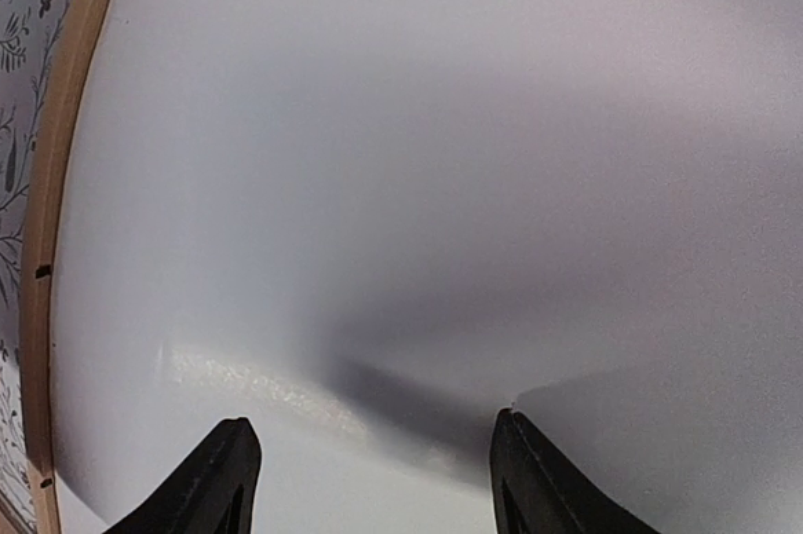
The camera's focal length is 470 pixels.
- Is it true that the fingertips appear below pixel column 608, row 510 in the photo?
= no
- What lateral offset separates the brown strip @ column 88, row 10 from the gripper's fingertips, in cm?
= left: 9.9
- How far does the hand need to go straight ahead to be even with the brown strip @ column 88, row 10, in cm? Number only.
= 9.2
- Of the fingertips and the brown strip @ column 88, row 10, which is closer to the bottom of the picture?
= the fingertips
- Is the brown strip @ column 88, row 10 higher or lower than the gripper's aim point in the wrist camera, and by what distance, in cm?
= up: 9.0
